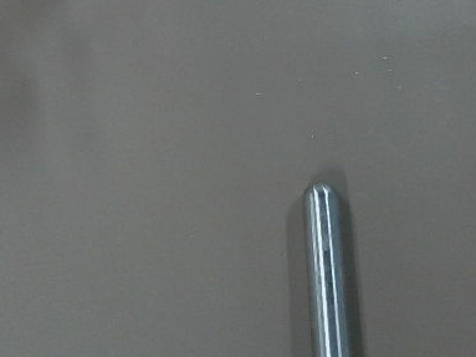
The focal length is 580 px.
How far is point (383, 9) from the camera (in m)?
0.435
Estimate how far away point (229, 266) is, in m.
0.380
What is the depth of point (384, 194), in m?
0.401
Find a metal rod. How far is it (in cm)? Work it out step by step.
Pixel: (324, 243)
Edge pixels: (311, 292), (344, 289)
Apparent span = √((344 - 311)² + (292 - 289)²) = 33 px
Physical span ≈ 2.1 cm
Distance from the camera = focal length · physical span / apparent span = 580 · 2.1 / 33 = 36.9 cm
